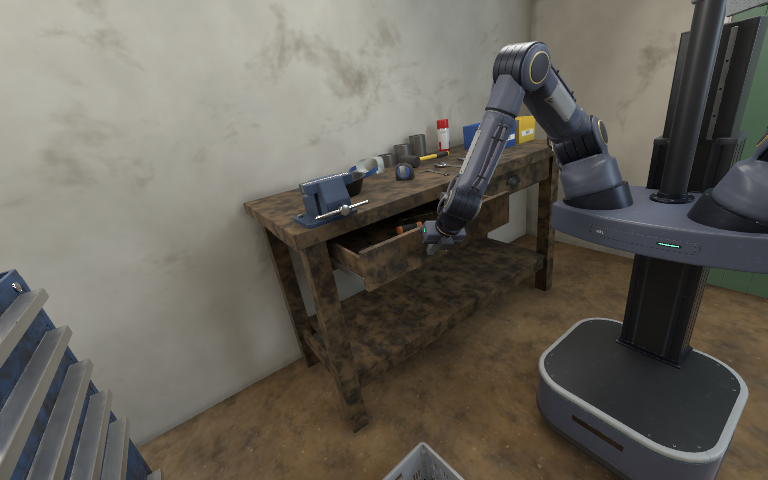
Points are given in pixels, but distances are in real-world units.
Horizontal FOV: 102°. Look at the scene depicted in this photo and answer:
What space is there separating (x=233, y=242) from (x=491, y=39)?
191.2 centimetres

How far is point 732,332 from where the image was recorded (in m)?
1.434

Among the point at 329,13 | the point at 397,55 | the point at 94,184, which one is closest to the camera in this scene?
the point at 94,184

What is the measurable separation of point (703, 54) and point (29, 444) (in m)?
1.459

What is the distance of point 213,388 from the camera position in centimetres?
147.0

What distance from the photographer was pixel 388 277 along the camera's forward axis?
2.923 ft

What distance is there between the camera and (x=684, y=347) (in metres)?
1.034

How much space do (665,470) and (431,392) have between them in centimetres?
76.5

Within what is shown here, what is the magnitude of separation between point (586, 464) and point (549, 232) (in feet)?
3.624

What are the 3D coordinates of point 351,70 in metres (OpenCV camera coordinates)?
(-0.153, -0.800, 1.493)

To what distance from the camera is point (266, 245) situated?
145.6cm

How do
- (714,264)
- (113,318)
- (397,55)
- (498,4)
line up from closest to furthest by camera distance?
(714,264), (113,318), (397,55), (498,4)

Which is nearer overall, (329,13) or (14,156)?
(14,156)

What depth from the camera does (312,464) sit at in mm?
1166

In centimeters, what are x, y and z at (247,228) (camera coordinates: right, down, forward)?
(-60.0, -5.1, 139.0)

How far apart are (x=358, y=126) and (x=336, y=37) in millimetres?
387

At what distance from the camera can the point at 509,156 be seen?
142.1 centimetres

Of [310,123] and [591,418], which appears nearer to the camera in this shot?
[591,418]

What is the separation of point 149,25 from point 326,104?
0.664 meters

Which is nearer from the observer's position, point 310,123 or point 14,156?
point 14,156

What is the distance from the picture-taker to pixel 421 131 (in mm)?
1815

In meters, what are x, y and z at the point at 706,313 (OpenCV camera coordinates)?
(1.594, 0.363, 1.563)

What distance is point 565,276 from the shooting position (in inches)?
80.19
